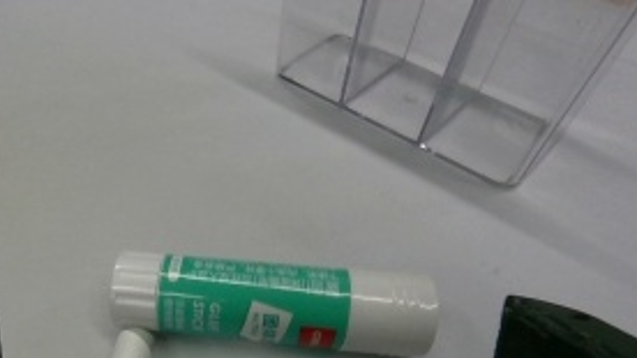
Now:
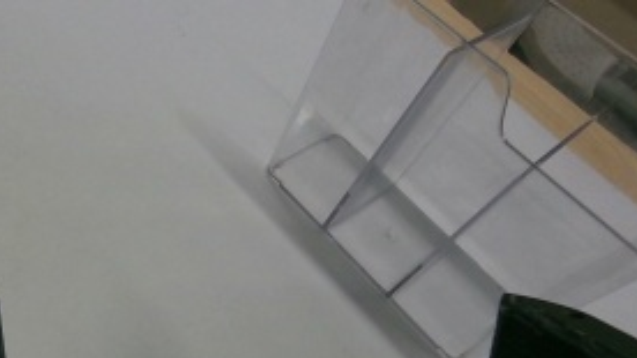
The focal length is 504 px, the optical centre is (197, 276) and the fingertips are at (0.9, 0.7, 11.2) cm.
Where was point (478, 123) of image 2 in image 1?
out of view
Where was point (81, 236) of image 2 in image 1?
[116, 152]
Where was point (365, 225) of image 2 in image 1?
[383, 95]
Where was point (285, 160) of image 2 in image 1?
[291, 63]
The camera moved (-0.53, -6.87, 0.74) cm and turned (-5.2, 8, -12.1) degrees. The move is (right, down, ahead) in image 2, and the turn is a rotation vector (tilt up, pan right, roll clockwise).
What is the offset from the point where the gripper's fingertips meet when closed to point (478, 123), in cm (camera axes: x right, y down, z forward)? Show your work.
In image 1: out of view, so can't triangulate
Depth by eye ≈ 15.9 cm
Right of the camera ≈ 9.0 cm
Down from the camera ≈ -4.9 cm
From the fingertips = (right, down, depth) - fingertips = (9.0, -4.9, 15.9) - (0.9, 0.7, 11.2) = (8.1, -5.6, 4.7) cm
Between the fingers? no
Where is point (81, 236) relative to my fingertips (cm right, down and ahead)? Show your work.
In image 1: (116, 152)
Lens distortion: small
Without the rotation = (116, 152) rotated by (5.2, -8, 12.1) degrees = (74, 75)
Parallax in y = 75 - 236 = -161 px
Pixels from centre = 75 - 276 = -201 px
Depth = (focal length · move down - pixels from centre · move ahead) / parallax = (504 · (-6.87) - (-201) · 0.74) / (-161) = (-3462.48 - (-148.74)) / (-161) = -3313.74 / (-161) = 20.6 cm
Right of the camera = (x - centre x) · depth / focal length = (81 - 197) · 20.6 / 504 = -4.7 cm
Down from the camera = (y - centre y) · depth / focal length = (236 - 276) · 20.6 / 504 = -1.6 cm
From the fingertips = (right, down, depth) - fingertips = (-4.7, -1.6, 20.6) - (0.9, 0.7, 11.2) = (-5.6, -2.3, 9.4) cm
Between the fingers? no
